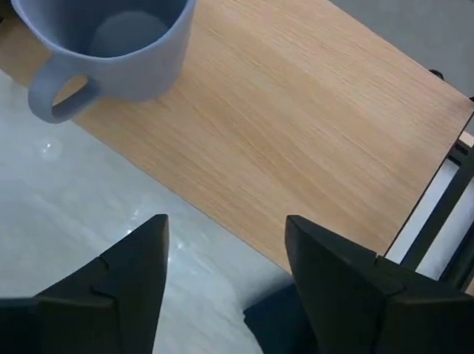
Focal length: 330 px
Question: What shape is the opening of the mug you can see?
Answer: Round

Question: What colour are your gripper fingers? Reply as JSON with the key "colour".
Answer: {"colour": "black"}

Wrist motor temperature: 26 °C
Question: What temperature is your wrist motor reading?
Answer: 26 °C

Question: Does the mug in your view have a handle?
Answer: Yes, the mug has a handle.

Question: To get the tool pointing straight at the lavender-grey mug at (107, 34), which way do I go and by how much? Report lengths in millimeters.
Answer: 81 to the left; 67 up

